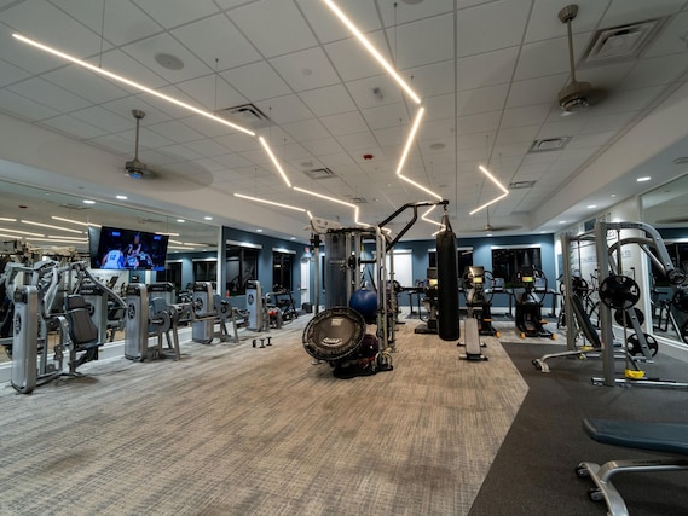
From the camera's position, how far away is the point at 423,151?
5441 millimetres

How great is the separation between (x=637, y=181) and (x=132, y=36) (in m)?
7.31

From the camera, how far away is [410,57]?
3.16 metres

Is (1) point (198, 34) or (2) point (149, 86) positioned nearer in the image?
(1) point (198, 34)

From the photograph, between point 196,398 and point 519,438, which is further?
point 196,398

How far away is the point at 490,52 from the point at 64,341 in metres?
6.39

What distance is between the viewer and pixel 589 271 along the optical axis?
8186 mm

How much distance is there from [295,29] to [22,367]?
194 inches

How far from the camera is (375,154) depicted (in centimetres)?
555

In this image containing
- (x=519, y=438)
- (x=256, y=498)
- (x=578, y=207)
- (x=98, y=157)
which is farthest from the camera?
(x=578, y=207)

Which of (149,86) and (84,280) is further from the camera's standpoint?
(84,280)

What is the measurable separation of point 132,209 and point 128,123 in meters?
2.68

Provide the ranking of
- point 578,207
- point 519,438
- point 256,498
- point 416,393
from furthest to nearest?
point 578,207 → point 416,393 → point 519,438 → point 256,498

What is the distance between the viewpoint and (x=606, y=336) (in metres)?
3.65

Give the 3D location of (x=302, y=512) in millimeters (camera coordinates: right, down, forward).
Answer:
(-224, 1422, 1770)

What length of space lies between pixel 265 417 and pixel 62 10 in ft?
12.8

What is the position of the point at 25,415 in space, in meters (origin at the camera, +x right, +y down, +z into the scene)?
(-3.14, 1.56, 3.27)

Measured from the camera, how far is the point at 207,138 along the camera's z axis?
4997 mm

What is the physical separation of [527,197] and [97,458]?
9.77m

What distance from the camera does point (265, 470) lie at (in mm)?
2183

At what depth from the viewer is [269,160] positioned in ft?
19.3

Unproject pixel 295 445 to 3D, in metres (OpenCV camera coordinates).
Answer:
(-0.37, 1.47, 2.50)

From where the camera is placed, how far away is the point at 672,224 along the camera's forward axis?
5.63 meters
